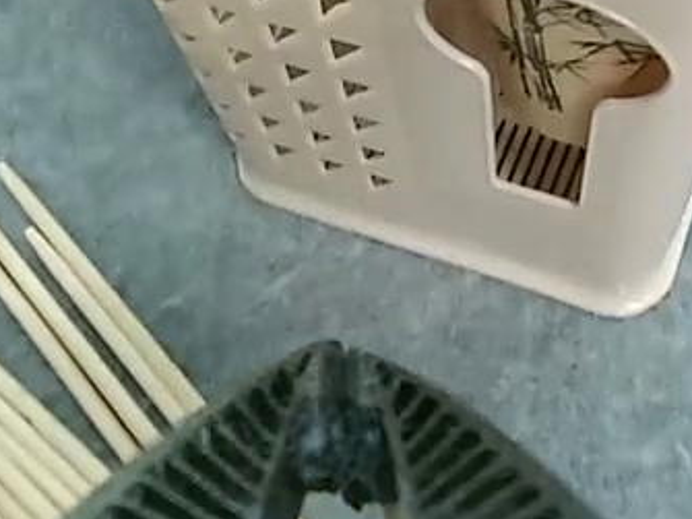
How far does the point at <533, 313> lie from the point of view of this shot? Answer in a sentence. The camera sees the point at <533, 313> at a depth of 273 millimetres.
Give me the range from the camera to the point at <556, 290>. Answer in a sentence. The camera is separated from the point at <556, 290> by 271 millimetres.
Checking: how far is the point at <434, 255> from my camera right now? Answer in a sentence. The depth of the point at <434, 255> is 283 millimetres.
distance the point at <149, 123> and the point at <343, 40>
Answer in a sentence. The direct distance between the point at <149, 123> and the point at <343, 40> works out to 140 millimetres.
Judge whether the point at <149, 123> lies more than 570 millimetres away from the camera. no
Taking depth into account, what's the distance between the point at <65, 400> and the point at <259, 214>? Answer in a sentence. Taking depth into account, the point at <65, 400> and the point at <259, 214> are 80 millimetres apart.
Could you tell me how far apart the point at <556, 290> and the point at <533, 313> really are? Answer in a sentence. A string stretched from the point at <556, 290> to the point at <533, 313> would measure 9 millimetres.
